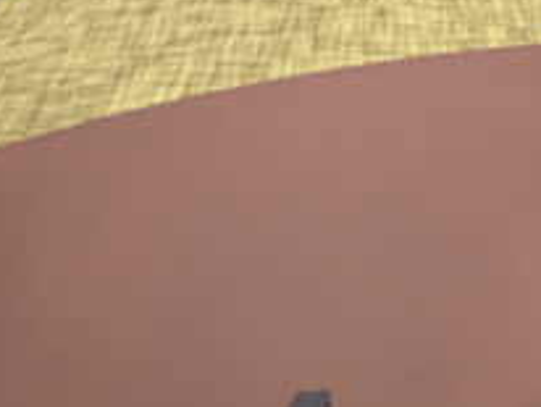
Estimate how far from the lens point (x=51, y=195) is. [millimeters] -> roughly 241 mm
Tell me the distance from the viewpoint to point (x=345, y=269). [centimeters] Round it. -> roughly 20 cm
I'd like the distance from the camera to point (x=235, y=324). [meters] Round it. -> roughly 0.19 m
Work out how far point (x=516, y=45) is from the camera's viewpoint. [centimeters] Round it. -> roughly 25 cm
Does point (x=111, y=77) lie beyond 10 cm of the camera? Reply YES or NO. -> YES
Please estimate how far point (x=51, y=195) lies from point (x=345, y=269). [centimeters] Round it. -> roughly 14 cm
